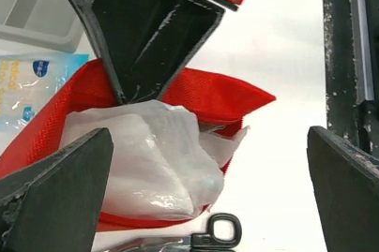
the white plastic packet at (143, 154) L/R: Left
